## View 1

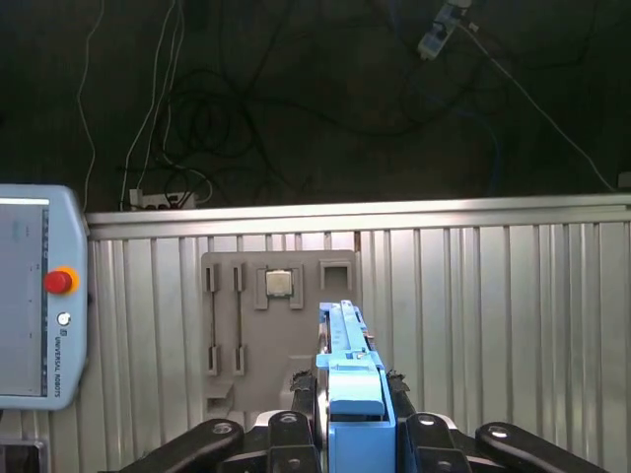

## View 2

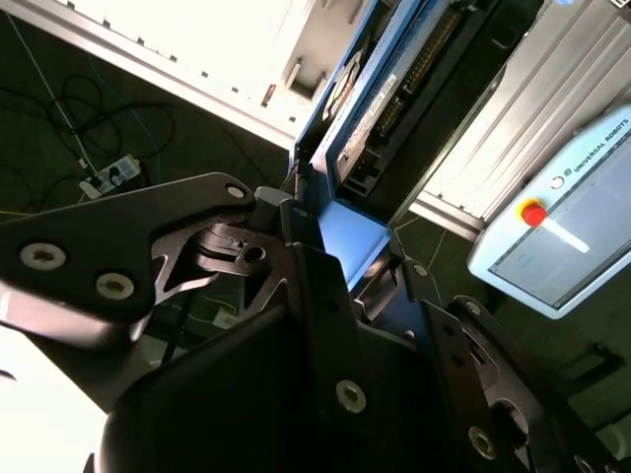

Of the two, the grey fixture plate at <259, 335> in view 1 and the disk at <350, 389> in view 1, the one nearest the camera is the disk.
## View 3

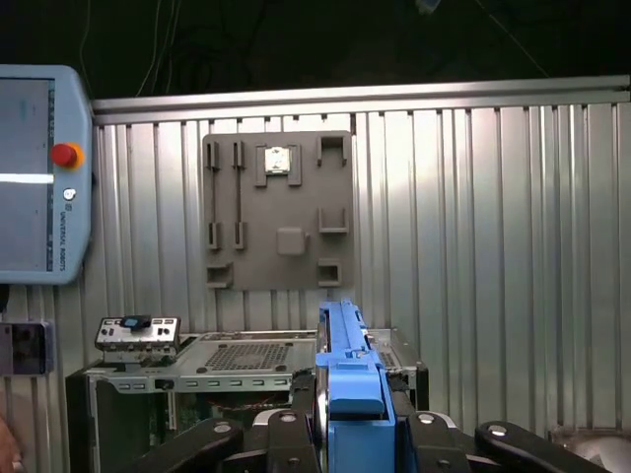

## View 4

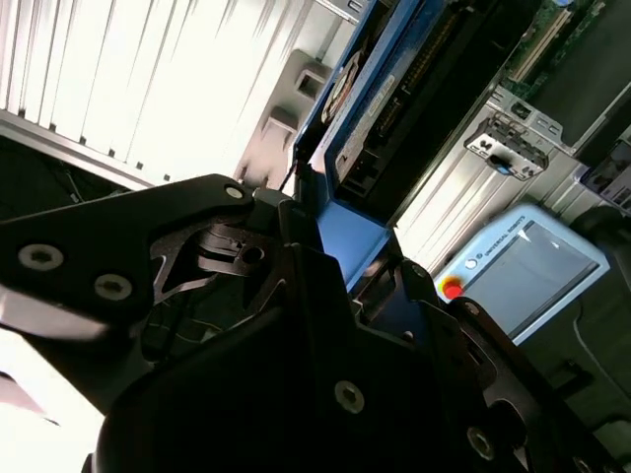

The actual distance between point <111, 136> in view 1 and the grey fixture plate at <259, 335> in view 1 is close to 119 cm.
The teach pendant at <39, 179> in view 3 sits 52 cm from the camera.
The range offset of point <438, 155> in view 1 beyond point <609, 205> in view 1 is 82 cm.
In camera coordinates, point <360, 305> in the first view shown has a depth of 51 cm.
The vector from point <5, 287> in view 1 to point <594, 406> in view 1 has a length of 80 cm.
